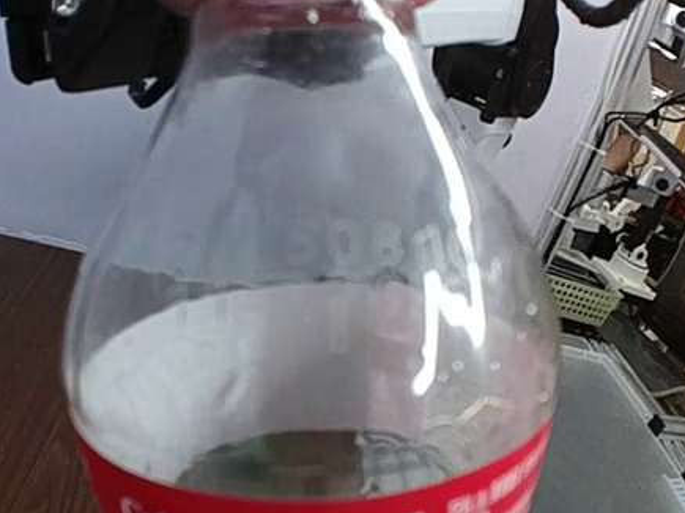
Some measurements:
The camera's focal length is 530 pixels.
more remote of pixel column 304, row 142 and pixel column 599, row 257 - Pixel column 599, row 257
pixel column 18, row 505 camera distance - 12.6 inches
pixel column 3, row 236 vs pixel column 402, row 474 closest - Pixel column 402, row 474
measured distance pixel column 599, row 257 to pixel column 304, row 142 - 57.0 inches
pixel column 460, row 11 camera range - 12.8 inches
